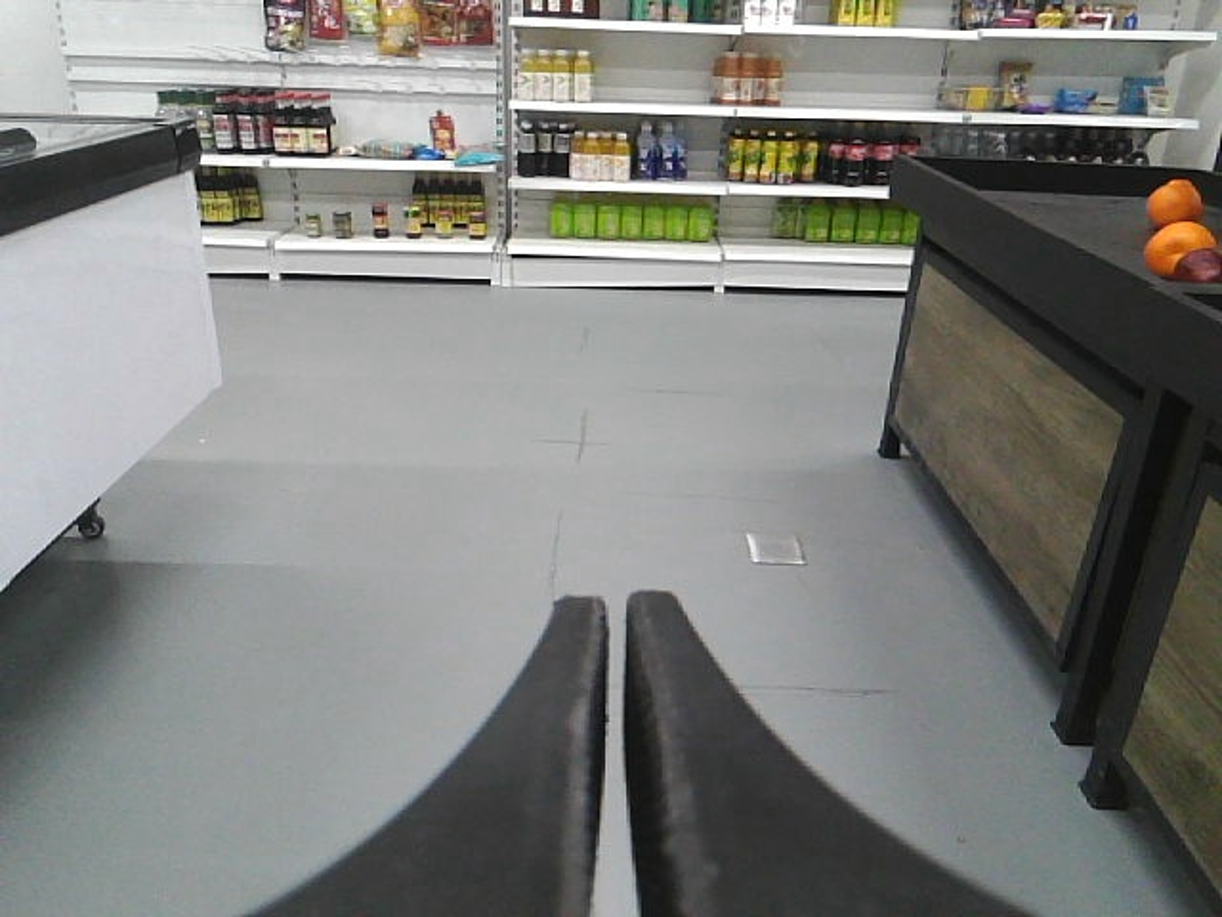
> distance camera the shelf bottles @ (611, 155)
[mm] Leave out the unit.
3867
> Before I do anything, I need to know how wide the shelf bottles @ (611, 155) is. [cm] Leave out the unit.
24.2
